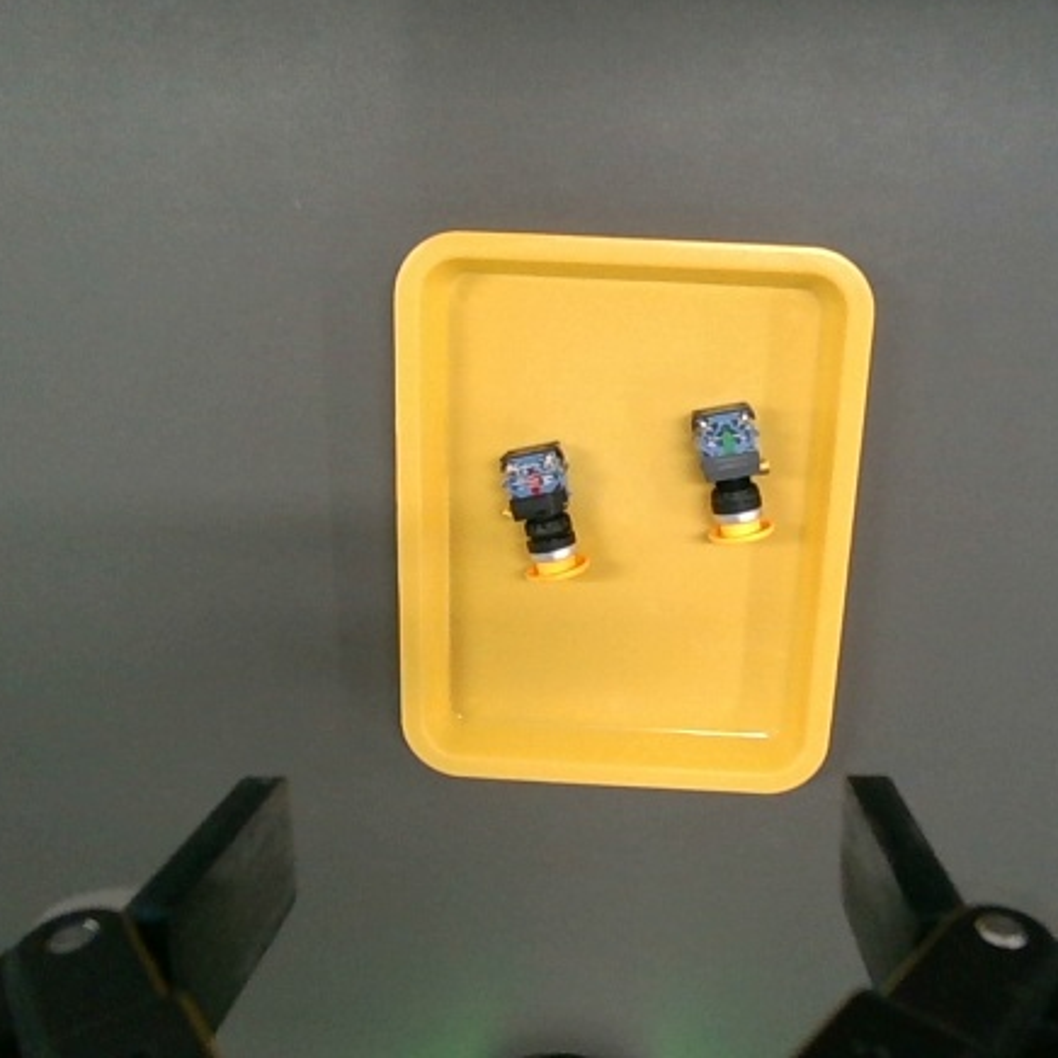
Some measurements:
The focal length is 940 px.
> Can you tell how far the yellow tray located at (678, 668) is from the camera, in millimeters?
598
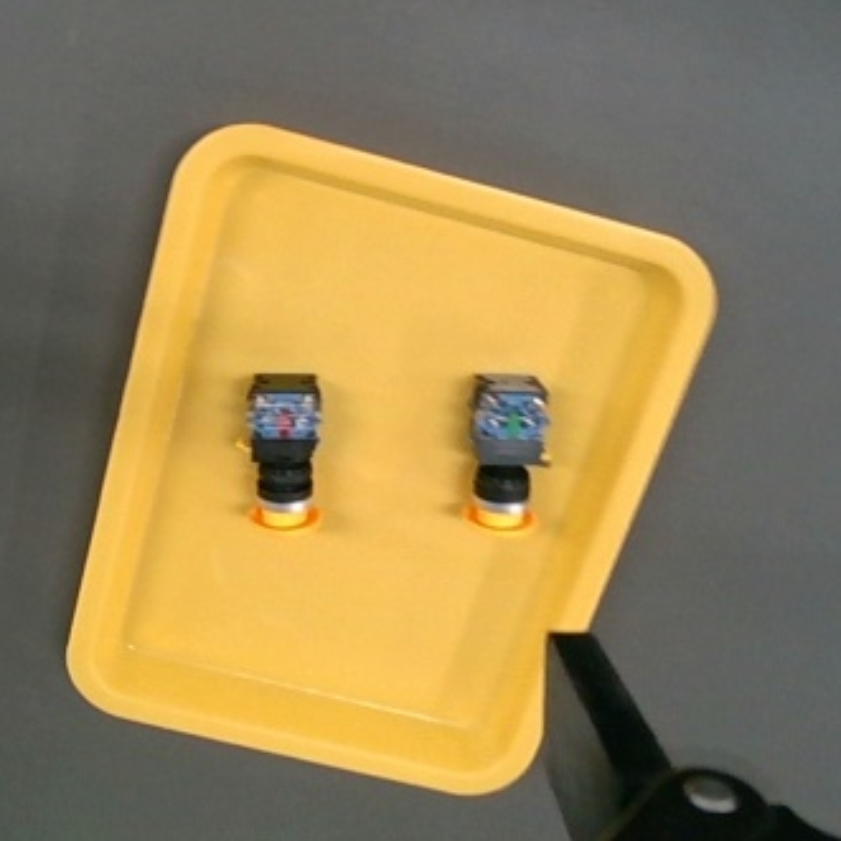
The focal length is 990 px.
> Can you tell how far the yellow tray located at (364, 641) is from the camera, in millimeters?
557
